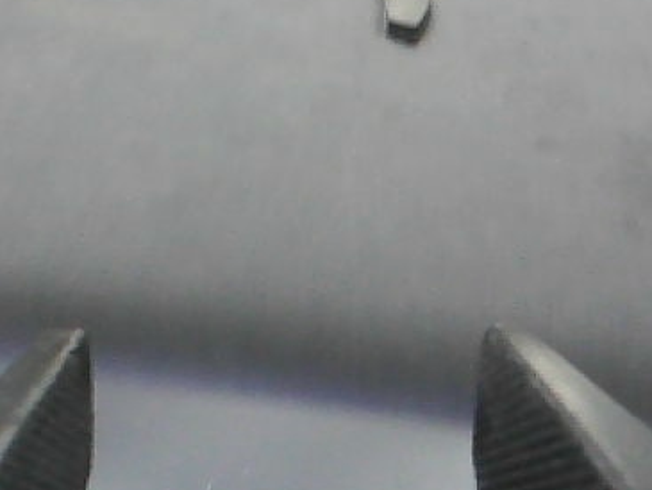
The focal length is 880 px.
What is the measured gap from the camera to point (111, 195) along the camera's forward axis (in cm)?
53.3

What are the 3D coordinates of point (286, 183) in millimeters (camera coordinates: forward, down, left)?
(538, -38, 24)

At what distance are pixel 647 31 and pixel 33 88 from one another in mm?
449

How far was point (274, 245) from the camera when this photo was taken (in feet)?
1.646

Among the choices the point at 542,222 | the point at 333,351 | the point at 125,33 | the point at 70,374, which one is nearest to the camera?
the point at 70,374

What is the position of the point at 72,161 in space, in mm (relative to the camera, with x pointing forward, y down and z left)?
(557, -53, 163)

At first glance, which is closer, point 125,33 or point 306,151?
point 306,151

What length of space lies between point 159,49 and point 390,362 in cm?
32.0

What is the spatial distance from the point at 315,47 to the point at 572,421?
1.888 feet

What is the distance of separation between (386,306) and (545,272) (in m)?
0.087

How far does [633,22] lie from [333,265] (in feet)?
1.092

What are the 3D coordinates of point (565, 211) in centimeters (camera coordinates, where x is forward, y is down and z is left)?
(51.4, -1.9, -13.7)

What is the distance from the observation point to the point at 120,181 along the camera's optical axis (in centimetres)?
54.2

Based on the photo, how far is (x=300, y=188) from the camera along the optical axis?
1.755ft

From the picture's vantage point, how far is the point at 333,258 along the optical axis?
49.4cm

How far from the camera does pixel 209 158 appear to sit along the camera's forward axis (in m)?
0.557

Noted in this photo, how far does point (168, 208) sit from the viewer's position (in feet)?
1.721

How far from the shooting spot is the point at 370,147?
0.561m

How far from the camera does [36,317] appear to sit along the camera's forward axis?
49.1 cm

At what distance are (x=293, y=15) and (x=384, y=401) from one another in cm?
34.1

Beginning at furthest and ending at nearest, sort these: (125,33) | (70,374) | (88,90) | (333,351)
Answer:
(125,33) > (88,90) > (333,351) > (70,374)

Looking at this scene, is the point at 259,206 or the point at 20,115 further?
the point at 20,115

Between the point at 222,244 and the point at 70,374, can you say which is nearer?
the point at 70,374
